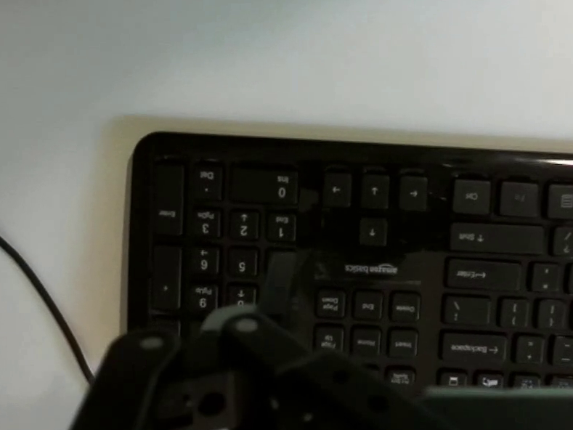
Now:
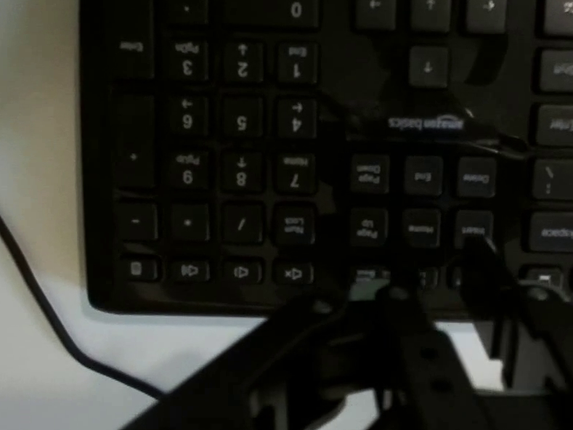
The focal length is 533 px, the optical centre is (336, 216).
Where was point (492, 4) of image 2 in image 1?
[416, 193]
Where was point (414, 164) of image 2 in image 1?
[361, 297]
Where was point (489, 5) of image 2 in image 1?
[414, 193]
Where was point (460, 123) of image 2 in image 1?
[395, 269]
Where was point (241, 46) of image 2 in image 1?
[243, 215]
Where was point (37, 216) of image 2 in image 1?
[91, 320]
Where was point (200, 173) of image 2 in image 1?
[212, 300]
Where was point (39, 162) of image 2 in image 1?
[95, 282]
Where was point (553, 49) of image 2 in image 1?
[459, 221]
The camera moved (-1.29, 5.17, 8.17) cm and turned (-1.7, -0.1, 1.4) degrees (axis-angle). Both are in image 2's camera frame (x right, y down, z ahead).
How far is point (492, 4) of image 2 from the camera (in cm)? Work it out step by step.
In image 1: (416, 193)
Lens distortion: small
With the camera's turn undone = (416, 193) rotated by (1.7, 0.1, -1.4) degrees = (416, 175)
Shift in y = 175 - 4 = 171 px
Pixels from centre = 175 - 216 = -41 px
Depth = (focal length * move down - pixels from centre * move ahead) / shift = (533 * 5.17 - (-41) * 8.17) / 171 = (2755.61 - (-334.97)) / 171 = 3090.58 / 171 = 18.1 cm
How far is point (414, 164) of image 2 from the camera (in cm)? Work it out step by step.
In image 1: (361, 297)
Lens distortion: small
With the camera's turn undone = (361, 297) rotated by (1.7, 0.1, -1.4) degrees = (364, 280)
Shift in y = 280 - 164 = 116 px
Pixels from centre = 280 - 216 = 64 px
Depth = (focal length * move down - pixels from centre * move ahead) / shift = (533 * 5.17 - 64 * 8.17) / 116 = (2755.61 - 522.88) / 116 = 2232.73 / 116 = 19.2 cm
